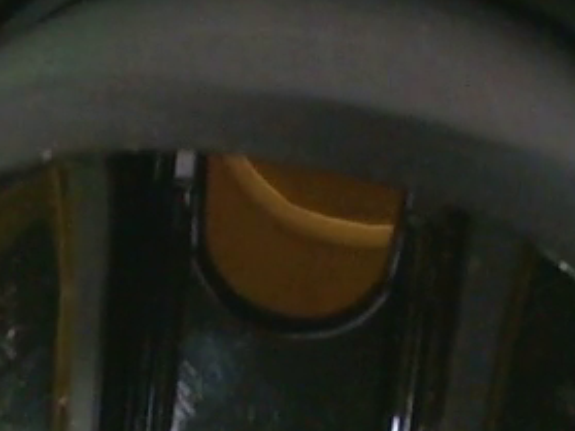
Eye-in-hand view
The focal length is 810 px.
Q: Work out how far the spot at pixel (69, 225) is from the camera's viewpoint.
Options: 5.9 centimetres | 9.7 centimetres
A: 5.9 centimetres
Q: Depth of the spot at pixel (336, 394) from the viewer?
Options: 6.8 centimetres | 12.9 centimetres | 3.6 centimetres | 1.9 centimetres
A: 6.8 centimetres
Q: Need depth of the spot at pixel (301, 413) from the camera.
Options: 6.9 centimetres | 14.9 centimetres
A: 6.9 centimetres
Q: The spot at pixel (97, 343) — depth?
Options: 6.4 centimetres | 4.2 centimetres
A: 6.4 centimetres
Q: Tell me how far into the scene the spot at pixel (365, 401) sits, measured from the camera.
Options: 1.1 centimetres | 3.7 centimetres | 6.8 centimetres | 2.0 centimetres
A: 6.8 centimetres
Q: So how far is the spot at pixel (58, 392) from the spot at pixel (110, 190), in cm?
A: 1.8 centimetres.
